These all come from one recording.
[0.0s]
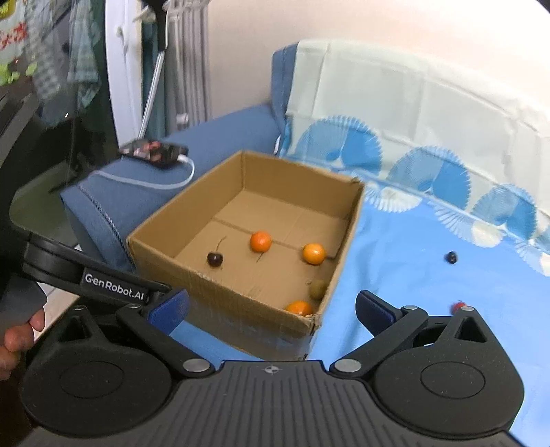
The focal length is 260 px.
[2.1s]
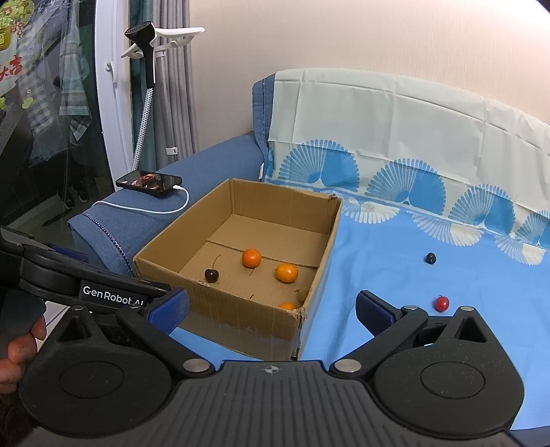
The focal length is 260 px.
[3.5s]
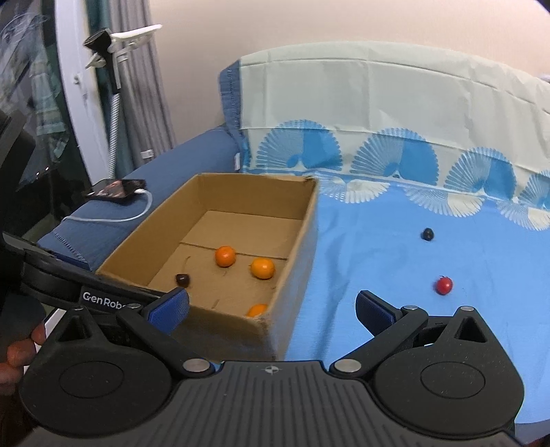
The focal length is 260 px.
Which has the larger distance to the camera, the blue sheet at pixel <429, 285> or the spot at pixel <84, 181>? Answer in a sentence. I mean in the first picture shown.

Comparing the spot at pixel <84, 181> and the blue sheet at pixel <429, 285>, the more distant object is the blue sheet at pixel <429, 285>.

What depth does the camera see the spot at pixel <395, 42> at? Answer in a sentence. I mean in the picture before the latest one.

As far as I can tell, the spot at pixel <395, 42> is 645 millimeters from the camera.

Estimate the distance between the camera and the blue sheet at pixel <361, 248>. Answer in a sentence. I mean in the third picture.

The camera sees the blue sheet at pixel <361, 248> at a depth of 496 millimeters.

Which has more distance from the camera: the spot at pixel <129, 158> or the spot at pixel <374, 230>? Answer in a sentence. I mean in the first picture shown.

From the camera's viewpoint, the farther of the spot at pixel <374, 230> and the spot at pixel <129, 158> is the spot at pixel <374, 230>.

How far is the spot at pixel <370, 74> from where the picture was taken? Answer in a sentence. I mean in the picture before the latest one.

The distance between the lens and the spot at pixel <370, 74> is 653 millimeters.

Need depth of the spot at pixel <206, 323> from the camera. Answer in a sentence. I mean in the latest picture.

Looking through the camera, the spot at pixel <206, 323> is about 277 millimeters away.

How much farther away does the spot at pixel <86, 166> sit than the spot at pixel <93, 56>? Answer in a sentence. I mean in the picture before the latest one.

The offset in depth of the spot at pixel <86, 166> relative to the spot at pixel <93, 56> is 521 millimeters.

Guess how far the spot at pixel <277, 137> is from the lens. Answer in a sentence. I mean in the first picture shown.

From where the picture was taken, the spot at pixel <277, 137> is about 739 millimeters away.

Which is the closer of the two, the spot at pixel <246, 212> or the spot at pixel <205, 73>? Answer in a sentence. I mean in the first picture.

Of the two, the spot at pixel <246, 212> and the spot at pixel <205, 73>, the one nearest the camera is the spot at pixel <246, 212>.

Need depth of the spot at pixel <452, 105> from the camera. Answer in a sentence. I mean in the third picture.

Along the camera's viewing axis, the spot at pixel <452, 105> is 527 millimeters out.

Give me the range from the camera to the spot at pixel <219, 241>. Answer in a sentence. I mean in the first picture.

Measured from the camera, the spot at pixel <219, 241> is 474 millimeters away.

